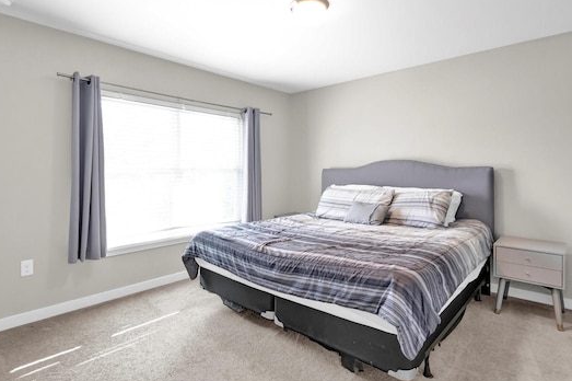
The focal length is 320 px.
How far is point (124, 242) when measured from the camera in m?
3.18

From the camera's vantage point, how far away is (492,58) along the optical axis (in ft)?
10.3

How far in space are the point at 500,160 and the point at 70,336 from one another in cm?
400

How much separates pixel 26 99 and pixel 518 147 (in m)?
4.33

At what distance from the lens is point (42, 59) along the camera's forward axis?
2.56 metres

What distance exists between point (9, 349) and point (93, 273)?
31.8 inches

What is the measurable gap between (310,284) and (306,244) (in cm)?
41

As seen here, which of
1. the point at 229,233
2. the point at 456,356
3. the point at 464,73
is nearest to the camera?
the point at 456,356

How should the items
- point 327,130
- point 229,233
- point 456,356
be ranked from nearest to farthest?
point 456,356 < point 229,233 < point 327,130

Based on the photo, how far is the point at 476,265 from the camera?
2535 millimetres

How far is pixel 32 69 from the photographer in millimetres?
2512

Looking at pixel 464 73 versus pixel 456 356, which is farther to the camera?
pixel 464 73

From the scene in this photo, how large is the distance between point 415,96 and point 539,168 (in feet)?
4.61

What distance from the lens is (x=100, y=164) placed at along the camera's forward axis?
2826 mm

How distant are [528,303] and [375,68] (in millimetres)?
2825

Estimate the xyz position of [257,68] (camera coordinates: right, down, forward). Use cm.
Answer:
(-34, -147, 374)

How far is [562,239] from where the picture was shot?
9.37ft

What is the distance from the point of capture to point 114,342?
230cm

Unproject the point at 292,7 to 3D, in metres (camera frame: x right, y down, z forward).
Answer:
(0.05, -1.36, 2.30)

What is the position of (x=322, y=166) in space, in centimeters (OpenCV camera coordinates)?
(52, -35, 459)

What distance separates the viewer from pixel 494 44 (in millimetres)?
3014

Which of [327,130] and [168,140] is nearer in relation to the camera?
[168,140]

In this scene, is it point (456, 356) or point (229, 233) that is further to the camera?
point (229, 233)
